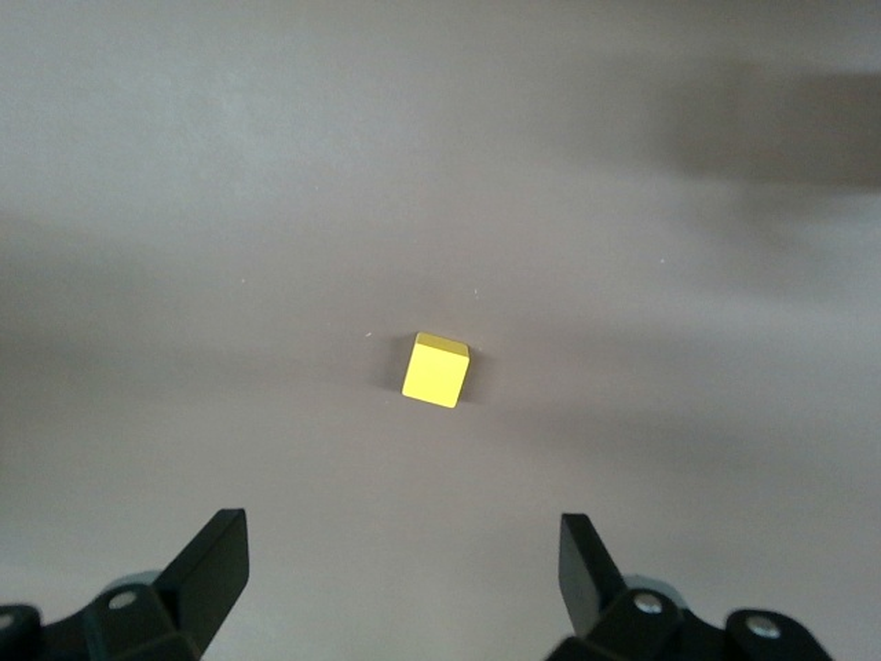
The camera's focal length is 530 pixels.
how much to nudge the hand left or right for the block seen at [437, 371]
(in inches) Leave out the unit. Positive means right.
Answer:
0.3
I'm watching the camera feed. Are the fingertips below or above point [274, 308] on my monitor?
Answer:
below
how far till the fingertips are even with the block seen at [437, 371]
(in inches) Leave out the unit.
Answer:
12.3
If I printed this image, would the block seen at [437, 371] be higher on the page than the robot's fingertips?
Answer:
yes
